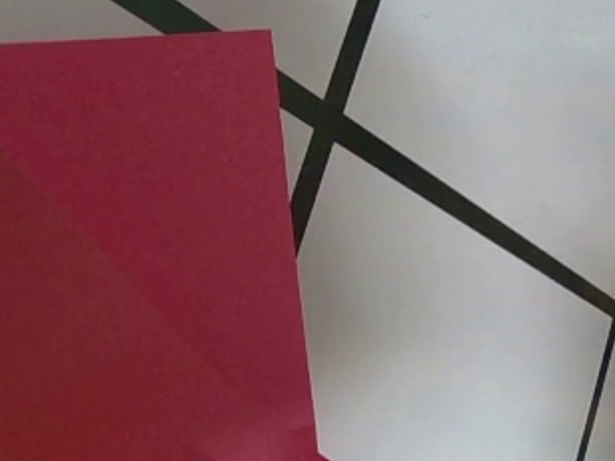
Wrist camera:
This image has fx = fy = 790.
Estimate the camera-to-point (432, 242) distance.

12.1 cm.

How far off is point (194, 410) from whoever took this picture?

8.8 cm.

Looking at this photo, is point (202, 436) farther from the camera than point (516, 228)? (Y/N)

N.

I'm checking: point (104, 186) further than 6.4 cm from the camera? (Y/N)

Y.

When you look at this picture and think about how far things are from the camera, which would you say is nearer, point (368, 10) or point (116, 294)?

Point (116, 294).

